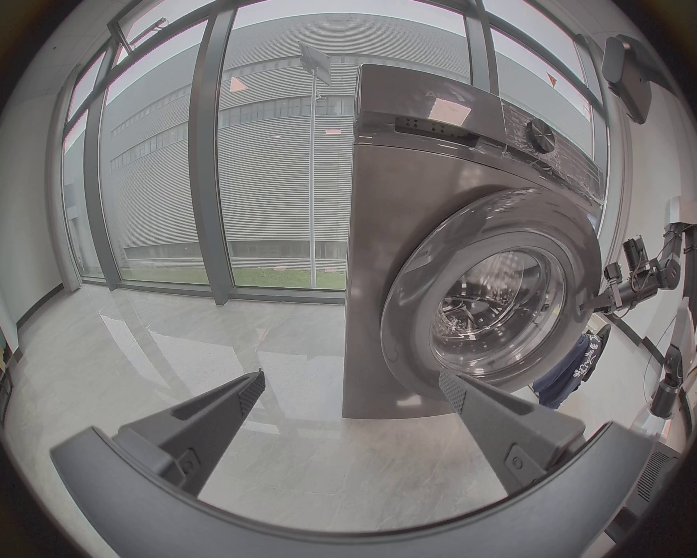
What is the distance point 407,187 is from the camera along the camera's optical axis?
0.769 feet

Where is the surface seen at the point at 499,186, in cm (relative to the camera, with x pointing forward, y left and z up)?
(21.9, -22.9, 14.0)

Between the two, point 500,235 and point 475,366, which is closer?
point 500,235

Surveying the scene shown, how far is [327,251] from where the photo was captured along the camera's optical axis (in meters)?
1.081

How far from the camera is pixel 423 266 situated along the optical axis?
9.83 inches

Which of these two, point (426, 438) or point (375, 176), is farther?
point (426, 438)

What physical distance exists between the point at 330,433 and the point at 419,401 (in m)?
0.292

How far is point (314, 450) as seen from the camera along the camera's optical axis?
0.436m

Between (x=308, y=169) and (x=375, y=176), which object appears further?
(x=308, y=169)

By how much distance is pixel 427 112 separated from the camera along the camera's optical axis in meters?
0.178

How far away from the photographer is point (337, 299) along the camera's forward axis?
1141 mm

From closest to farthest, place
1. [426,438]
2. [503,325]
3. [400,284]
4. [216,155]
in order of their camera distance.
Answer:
1. [400,284]
2. [503,325]
3. [426,438]
4. [216,155]

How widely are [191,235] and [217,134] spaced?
644 mm

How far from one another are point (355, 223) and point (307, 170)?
0.813 metres

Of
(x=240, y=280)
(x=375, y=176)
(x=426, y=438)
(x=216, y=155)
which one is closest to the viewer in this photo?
(x=375, y=176)

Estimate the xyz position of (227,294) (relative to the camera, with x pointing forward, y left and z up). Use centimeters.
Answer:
(111.7, 79.2, -10.2)

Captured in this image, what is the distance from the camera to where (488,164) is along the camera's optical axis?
0.674 ft

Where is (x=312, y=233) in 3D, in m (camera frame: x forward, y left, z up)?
(1.033, 0.199, 0.255)

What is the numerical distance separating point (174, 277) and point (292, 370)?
4.093ft

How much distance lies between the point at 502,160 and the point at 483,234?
0.119 meters

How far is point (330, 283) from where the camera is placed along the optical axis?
46.29 inches

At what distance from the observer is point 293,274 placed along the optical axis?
45.20 inches

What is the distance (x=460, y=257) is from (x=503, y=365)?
361 millimetres
